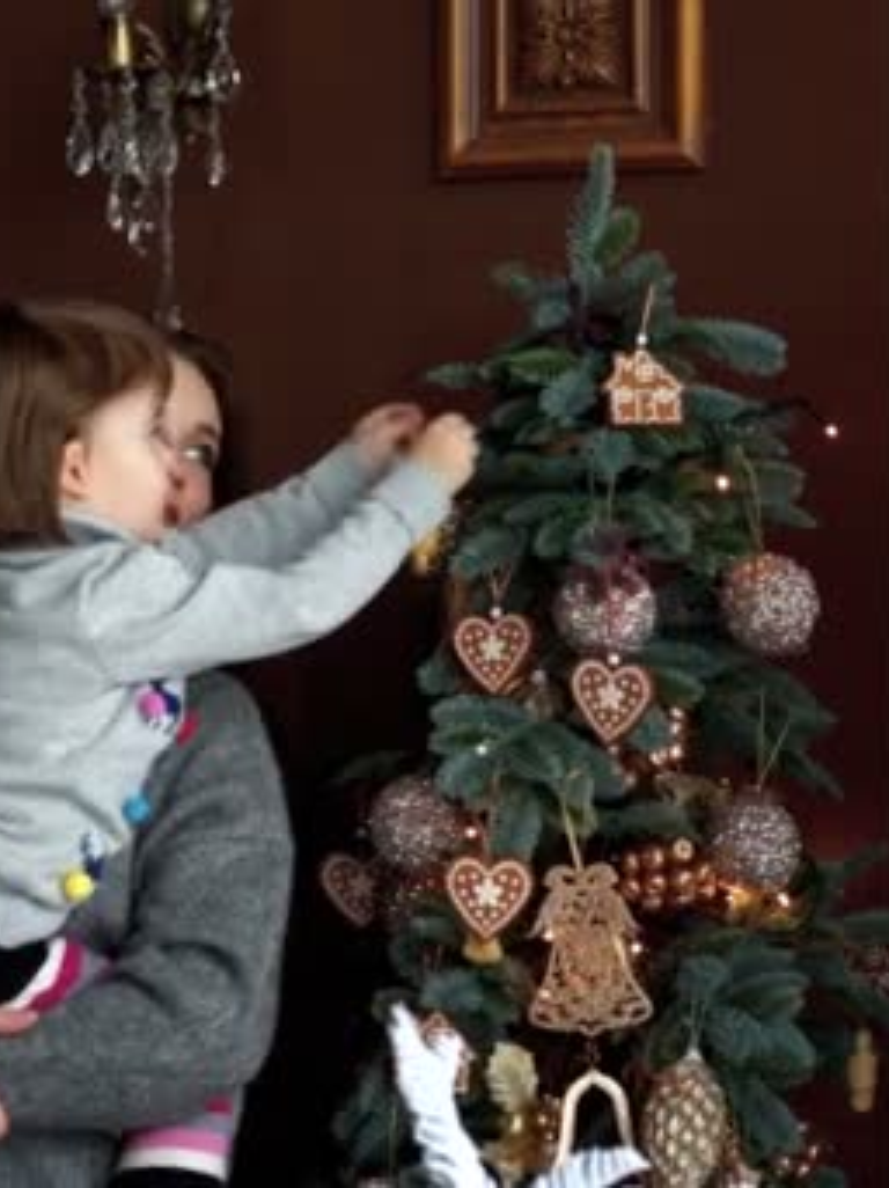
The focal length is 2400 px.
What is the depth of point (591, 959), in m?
2.186
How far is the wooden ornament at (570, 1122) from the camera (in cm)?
216.2
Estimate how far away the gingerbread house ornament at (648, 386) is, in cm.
220.3
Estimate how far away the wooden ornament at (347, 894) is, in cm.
238.3
